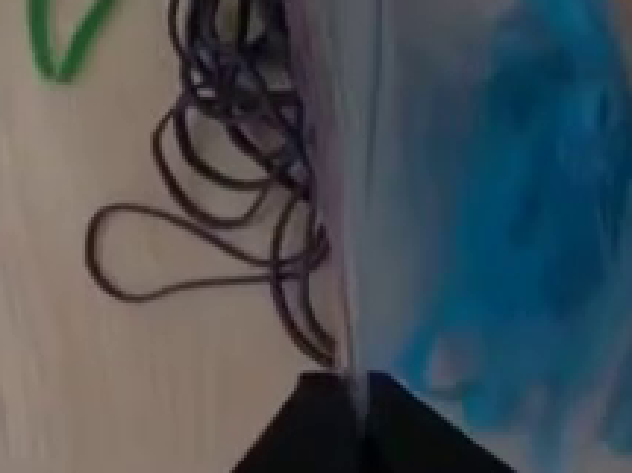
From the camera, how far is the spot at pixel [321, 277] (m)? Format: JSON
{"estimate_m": 0.257}
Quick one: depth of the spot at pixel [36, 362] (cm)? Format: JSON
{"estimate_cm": 29.8}
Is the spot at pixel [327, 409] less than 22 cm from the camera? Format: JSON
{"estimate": true}
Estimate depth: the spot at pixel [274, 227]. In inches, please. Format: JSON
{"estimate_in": 10.2}
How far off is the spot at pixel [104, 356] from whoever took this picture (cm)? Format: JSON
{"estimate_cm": 28.7}
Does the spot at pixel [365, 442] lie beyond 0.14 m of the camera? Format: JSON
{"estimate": false}
